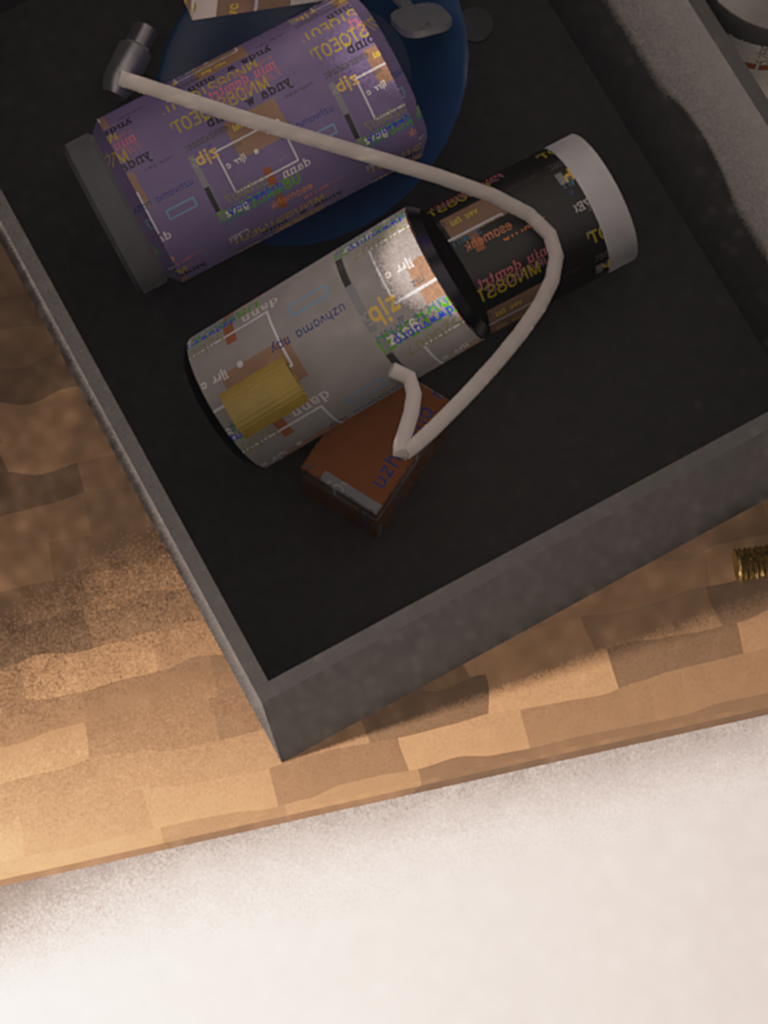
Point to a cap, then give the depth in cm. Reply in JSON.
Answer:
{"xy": [264, 397], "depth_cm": 96.0}

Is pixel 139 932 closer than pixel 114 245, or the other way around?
pixel 114 245

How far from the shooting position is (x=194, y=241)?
1.016 meters

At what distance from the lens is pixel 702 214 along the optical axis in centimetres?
108.0

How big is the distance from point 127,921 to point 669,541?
0.804 metres

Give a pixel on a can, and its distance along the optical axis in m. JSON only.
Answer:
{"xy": [342, 332], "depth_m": 0.975}

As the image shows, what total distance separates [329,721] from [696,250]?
11.60 inches

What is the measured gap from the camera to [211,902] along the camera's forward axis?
1.725 m

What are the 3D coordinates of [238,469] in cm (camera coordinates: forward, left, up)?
(108.2, 6.8, 2.0)

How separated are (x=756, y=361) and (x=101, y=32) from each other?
359 millimetres

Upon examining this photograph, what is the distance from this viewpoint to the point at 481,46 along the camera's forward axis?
3.720 ft

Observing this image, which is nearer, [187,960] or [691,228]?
[691,228]

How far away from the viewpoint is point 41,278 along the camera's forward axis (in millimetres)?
929

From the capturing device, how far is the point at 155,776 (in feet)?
3.446

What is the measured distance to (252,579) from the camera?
1.069m

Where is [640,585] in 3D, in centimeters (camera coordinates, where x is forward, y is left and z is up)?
(107.1, -11.9, -3.4)

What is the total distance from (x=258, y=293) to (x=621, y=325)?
0.174 metres

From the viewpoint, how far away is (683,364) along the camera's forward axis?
3.590 feet

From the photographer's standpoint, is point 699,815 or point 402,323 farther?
point 699,815
